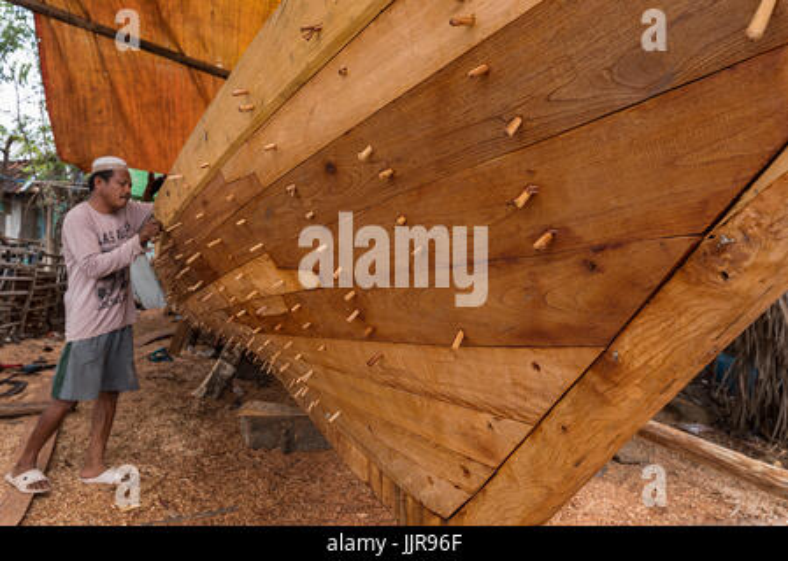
1. Is the point at column 422, row 79 further back in the scene than the pink t-shirt? True or false?
False.
2. Camera-to-point at column 121, row 184 range? (in metres)
Approximately 2.85 meters.
3. depth from camera for the gray shorts
(in metres)
Approximately 2.80 meters.
4. How distant is the gray shorts at pixel column 95, row 367 from the pink t-shirt at pixel column 100, row 269? (in metres)
Approximately 0.54 meters.
5. distance camera the point at column 666, row 379
(in metres)
Approximately 1.25 meters.
6. Find the depth of the point at column 681, row 235. (in metres)
Approximately 1.14 meters.
7. how far is it the point at column 422, row 79 to the point at column 666, row 379
(in metres)
Approximately 0.95 meters.
